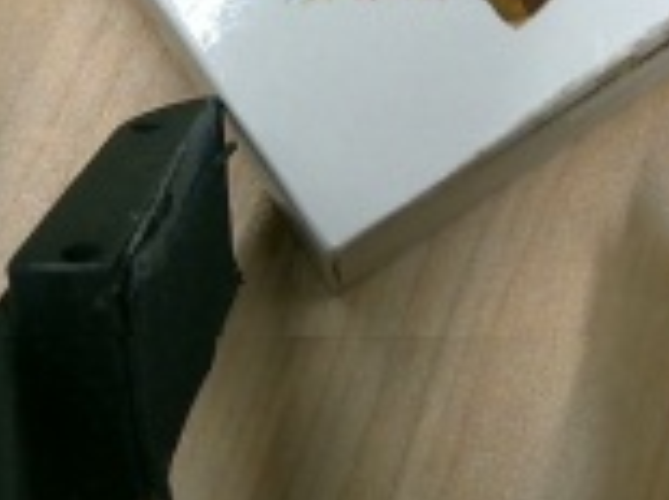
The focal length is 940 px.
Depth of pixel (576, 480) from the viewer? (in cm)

10.0 cm

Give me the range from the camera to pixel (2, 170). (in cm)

11.4 cm

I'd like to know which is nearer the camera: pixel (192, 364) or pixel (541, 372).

pixel (192, 364)

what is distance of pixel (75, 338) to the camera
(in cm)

6.6 cm

